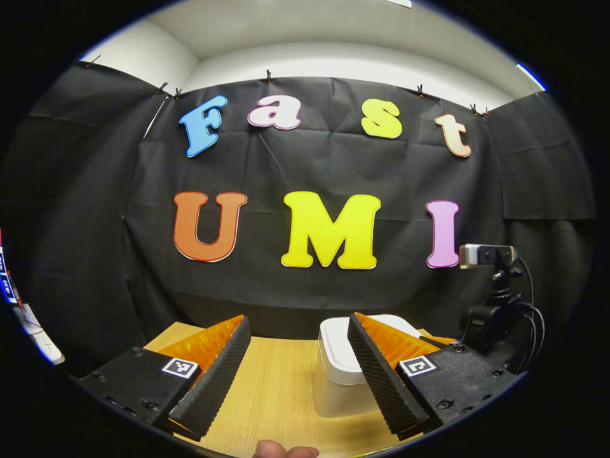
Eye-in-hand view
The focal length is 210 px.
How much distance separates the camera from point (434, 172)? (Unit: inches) ~27.0 inches
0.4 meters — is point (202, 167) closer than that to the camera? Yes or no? no
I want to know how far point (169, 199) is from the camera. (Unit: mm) ~618 millimeters
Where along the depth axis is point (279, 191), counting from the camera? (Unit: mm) ~657 millimeters
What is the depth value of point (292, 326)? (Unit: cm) ~64.2 centimeters
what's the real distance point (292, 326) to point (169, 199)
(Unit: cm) ~68.5 centimeters
